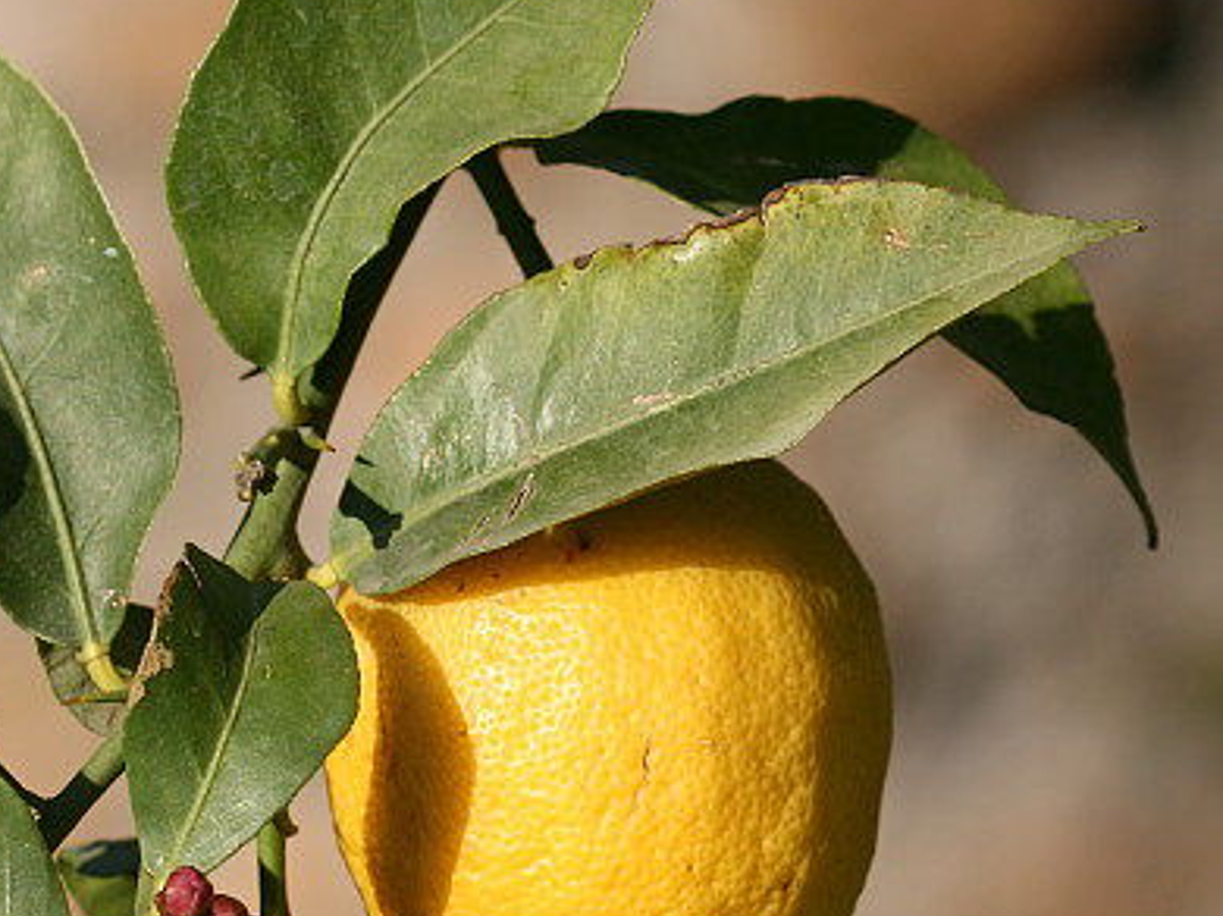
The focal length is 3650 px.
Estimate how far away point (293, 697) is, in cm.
39.1
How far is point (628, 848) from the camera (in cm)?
42.4
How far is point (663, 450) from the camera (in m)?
0.393
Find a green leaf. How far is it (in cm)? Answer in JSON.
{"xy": [669, 365], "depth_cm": 39.7}
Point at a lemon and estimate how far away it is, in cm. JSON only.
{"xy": [619, 766], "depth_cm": 41.9}
